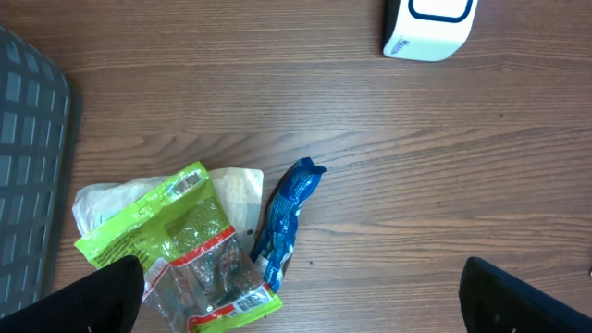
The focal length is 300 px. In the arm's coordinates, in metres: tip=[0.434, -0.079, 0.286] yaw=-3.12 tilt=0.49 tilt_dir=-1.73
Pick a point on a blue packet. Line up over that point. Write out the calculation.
Blue packet: pixel (301, 179)
Where the gripper would land: (275, 202)
Error right in the image ≈ 0.029 m
Error up in the image ≈ 0.027 m
Image right, in the arm's axes = (cos(yaw), sin(yaw)) = (cos(-3.12), sin(-3.12)) = (-1.000, -0.022)
Image up, in the arm's axes = (-sin(yaw), cos(yaw)) = (0.022, -1.000)
Move = error right * image right + error up * image up = 0.029 * (-1.000, -0.022) + 0.027 * (0.022, -1.000) = (-0.028, -0.028) m
Target = tip + move = (0.434, -0.079) + (-0.028, -0.028) = (0.406, -0.107) m
Length of the move = sqrt((-0.028)^2 + (-0.028)^2) = 0.040 m
Lined up to begin with (within 0.02 m)? 0.040 >= 0.02, so no
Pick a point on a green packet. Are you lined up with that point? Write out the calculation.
Green packet: pixel (208, 292)
Where the gripper would land: (275, 202)
Error right in the image ≈ -0.070 m
Error up in the image ≈ -0.094 m
Image right, in the arm's axes = (cos(yaw), sin(yaw)) = (cos(-3.12), sin(-3.12)) = (-1.000, -0.022)
Image up, in the arm's axes = (-sin(yaw), cos(yaw)) = (0.022, -1.000)
Move = error right * image right + error up * image up = -0.070 * (-1.000, -0.022) + (-0.094) * (0.022, -1.000) = (0.068, 0.096) m
Target = tip + move = (0.434, -0.079) + (0.068, 0.096) = (0.502, 0.017) m
Length of the move = sqrt(0.068^2 + 0.096^2) = 0.118 m
Lined up (within 0.02 m)? 0.118 >= 0.02, so no
